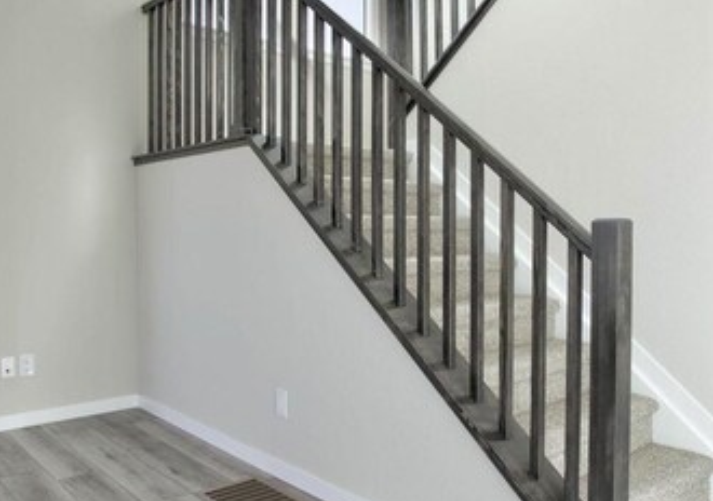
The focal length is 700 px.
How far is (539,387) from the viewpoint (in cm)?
197

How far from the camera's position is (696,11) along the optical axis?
8.80 ft

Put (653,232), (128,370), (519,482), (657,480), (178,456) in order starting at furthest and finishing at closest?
(128,370), (178,456), (653,232), (657,480), (519,482)

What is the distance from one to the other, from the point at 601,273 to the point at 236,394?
2.06 m

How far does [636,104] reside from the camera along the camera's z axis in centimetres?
288

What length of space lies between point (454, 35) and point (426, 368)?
2.22m

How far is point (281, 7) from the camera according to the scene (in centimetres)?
315

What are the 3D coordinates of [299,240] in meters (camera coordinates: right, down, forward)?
(-0.23, -0.04, 2.93)

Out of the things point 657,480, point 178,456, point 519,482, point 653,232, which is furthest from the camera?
point 178,456

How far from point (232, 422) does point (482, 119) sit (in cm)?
195

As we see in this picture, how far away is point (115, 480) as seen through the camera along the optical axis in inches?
121

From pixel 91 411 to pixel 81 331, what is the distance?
0.46 metres

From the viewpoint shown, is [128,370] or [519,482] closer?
[519,482]

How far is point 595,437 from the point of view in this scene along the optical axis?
1.83 metres

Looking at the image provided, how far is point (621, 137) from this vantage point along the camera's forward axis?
2.94 meters

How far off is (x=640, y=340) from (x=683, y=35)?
4.13 feet

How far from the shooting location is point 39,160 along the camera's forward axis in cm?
401

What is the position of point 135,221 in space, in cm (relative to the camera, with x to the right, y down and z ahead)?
(-131, -17, 436)

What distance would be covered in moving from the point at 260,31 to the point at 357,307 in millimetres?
1585

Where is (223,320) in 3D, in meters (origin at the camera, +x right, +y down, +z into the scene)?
(-0.63, 0.34, 3.46)

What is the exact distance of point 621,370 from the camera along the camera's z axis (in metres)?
1.79

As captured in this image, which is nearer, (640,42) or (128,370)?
(640,42)

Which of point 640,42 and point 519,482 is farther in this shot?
point 640,42
